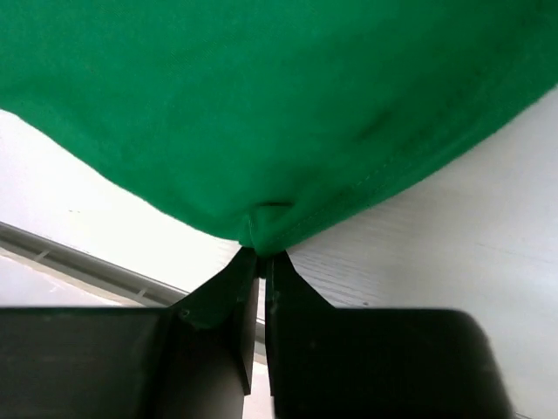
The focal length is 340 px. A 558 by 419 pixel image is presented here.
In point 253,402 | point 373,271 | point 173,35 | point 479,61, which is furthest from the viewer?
point 253,402

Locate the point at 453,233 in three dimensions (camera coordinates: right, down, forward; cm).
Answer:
(5.9, 0.6, 11.4)

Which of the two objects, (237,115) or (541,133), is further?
(237,115)

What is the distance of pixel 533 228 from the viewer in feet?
0.338

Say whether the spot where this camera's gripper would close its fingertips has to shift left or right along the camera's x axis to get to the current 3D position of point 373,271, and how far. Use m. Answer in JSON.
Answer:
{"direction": "right", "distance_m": 0.044}

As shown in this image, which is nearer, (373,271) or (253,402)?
(373,271)

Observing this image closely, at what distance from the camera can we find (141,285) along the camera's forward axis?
216mm

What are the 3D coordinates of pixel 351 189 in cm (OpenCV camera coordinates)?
(2.5, -0.8, 11.6)

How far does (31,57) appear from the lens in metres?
0.133

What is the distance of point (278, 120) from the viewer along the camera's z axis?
0.365 ft

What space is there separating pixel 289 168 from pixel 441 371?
95 millimetres

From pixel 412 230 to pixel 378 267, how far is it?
2.3cm

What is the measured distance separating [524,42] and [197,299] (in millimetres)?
98

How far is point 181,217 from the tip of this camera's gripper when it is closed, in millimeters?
42

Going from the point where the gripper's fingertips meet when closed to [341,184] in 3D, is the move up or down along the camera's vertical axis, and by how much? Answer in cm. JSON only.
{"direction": "up", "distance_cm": 2.7}

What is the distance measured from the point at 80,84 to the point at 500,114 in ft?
0.476

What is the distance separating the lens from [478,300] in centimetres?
12.7

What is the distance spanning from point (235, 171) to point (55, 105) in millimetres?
85

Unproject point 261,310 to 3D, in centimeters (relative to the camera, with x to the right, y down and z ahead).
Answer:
(-0.9, 5.0, 17.8)

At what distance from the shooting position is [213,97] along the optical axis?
0.115m

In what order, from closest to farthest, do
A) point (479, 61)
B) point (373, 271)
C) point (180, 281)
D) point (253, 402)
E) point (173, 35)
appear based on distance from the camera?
point (479, 61) → point (173, 35) → point (373, 271) → point (180, 281) → point (253, 402)

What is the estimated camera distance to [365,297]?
0.147 m

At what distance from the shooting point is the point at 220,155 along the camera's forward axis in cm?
12.8

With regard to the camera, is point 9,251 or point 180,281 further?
point 9,251

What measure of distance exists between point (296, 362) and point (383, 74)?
84 millimetres

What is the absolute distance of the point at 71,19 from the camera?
4.63 inches

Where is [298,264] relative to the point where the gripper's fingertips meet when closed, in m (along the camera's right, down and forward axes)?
(0.015, 0.005, 0.000)
